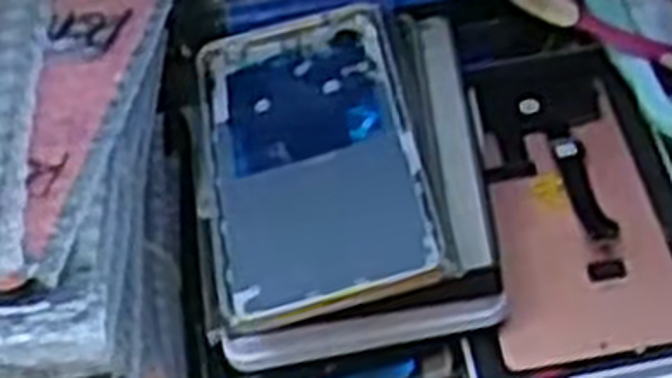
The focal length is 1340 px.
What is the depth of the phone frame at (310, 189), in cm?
49.3
